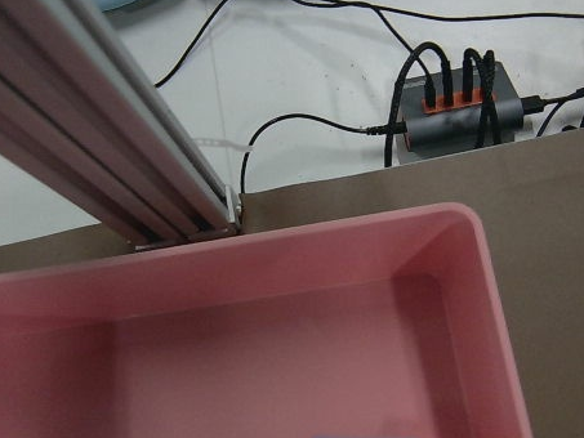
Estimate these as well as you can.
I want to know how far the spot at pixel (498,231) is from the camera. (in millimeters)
~370 mm
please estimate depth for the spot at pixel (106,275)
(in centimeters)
~30.5 cm
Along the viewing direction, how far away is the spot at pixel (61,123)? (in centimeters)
~23.4 cm
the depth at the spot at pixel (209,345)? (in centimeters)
~37.4 cm
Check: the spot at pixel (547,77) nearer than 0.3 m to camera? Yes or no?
No
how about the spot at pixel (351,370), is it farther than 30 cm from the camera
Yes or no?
Yes
